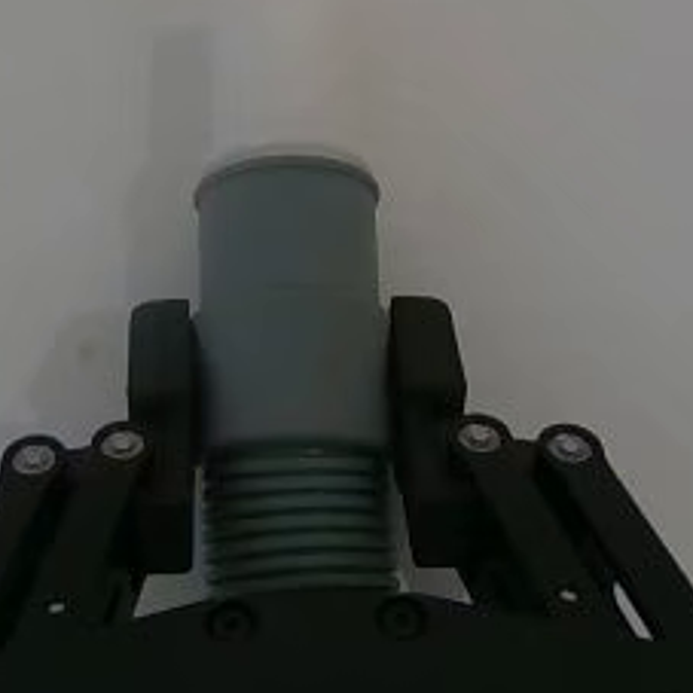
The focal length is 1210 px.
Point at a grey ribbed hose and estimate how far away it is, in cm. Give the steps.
Location: (288, 233)
Opposite edges: (206, 375), (382, 368)
Apparent span = √((382 − 206)² + (375 − 368)²) = 176 px
Physical span ≈ 2.5 cm
Depth = focal length × physical span ÷ apparent span = 1210 × 2.5 ÷ 176 = 17.2 cm
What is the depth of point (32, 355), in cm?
20.2
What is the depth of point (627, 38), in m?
0.22
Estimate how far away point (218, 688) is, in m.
0.12
